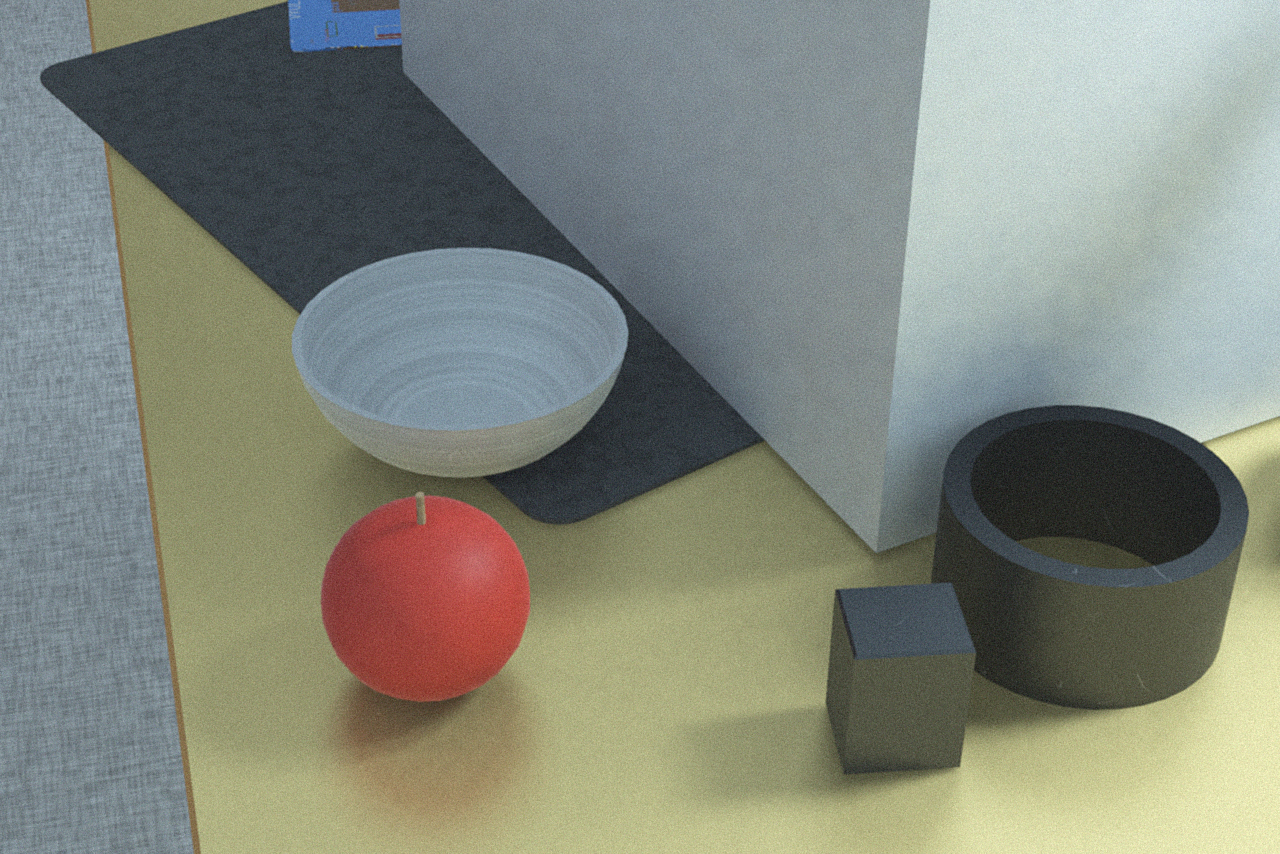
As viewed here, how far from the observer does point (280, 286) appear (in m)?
0.827

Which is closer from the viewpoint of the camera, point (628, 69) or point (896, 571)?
point (896, 571)

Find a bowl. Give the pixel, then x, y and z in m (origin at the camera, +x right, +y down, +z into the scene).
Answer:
(460, 358), at (-0.066, -0.025, 0.773)

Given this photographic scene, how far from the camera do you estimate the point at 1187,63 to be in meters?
0.645

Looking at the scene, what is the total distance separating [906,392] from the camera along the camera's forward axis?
0.662 m

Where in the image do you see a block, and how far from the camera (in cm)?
(899, 678), 59.4 cm

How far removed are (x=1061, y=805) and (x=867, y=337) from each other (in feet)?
0.512

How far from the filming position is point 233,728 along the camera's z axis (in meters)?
0.628

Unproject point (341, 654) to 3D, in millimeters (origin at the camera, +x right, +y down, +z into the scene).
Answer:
(-87, 67, 619)

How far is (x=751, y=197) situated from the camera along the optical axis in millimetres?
708

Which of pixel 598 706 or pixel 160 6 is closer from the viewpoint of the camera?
pixel 598 706

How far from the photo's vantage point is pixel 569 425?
2.299ft

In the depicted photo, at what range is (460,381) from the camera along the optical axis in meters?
0.767

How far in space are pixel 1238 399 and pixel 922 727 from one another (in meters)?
0.214

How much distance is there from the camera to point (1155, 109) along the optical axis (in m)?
0.649

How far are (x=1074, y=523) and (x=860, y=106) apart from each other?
0.167 metres

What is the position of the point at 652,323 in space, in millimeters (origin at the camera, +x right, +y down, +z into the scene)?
(5, -40, 807)

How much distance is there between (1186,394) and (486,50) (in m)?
0.330

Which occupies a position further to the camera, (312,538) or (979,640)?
(312,538)
